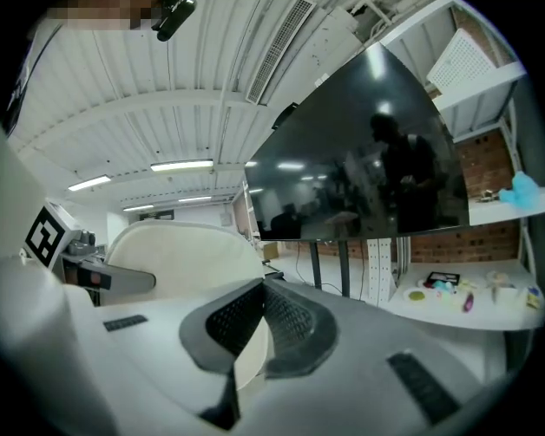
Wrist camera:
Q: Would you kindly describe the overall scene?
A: The photograph shows an indoor workspace with a white ribbed ceiling and sections of exposed brick, seen through a wide-angle lens. A glossy display on dark supports reflects the silhouette of a person, and white shelves to the right hold various small objects. The gripper's jaws occupy the lower foreground.
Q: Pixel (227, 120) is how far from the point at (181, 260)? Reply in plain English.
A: The point at (181, 260) and pixel (227, 120) sit about 7.7 feet from each other.
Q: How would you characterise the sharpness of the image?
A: Somewhat soft, with blurred edges.
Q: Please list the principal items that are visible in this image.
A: A large dark screen, a white shelving unit holding assorted small items, a pale chair-like object, ceiling lights, a black-and-white square marker and the gripper are visible.
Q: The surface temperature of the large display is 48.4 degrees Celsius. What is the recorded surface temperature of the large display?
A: 48.4 degrees Celsius.
